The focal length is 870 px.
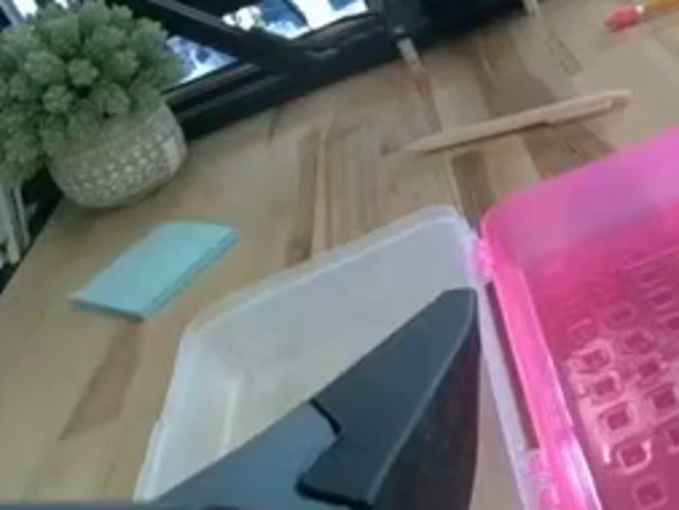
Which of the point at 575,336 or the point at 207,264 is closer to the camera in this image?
the point at 575,336

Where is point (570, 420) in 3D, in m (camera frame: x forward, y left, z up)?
(0.299, -0.080, -0.058)

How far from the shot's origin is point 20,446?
0.46 m

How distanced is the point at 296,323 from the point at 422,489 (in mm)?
336

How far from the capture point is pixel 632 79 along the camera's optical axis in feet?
1.65

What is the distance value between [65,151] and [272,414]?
0.33m

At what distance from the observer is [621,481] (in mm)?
271

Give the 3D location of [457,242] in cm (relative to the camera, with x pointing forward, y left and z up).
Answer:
(38.2, -5.3, 0.5)

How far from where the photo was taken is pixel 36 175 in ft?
2.38

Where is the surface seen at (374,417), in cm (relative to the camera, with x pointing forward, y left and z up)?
(7.4, -0.3, -1.3)

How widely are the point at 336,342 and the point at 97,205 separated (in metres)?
0.34

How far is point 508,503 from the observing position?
0.948 ft

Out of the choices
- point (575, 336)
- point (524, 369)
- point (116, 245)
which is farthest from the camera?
point (116, 245)

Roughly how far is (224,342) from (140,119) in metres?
0.29

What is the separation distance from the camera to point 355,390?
0.261ft

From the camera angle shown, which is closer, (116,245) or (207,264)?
(207,264)

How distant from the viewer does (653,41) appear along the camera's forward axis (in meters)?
0.53

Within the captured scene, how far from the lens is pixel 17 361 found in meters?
0.55

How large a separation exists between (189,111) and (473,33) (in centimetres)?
24.0

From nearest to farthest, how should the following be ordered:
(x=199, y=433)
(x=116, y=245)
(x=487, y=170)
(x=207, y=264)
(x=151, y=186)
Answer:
(x=199, y=433), (x=487, y=170), (x=207, y=264), (x=116, y=245), (x=151, y=186)

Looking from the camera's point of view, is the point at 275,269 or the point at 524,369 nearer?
the point at 524,369

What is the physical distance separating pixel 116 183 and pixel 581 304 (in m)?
0.41

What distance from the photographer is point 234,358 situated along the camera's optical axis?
414 mm
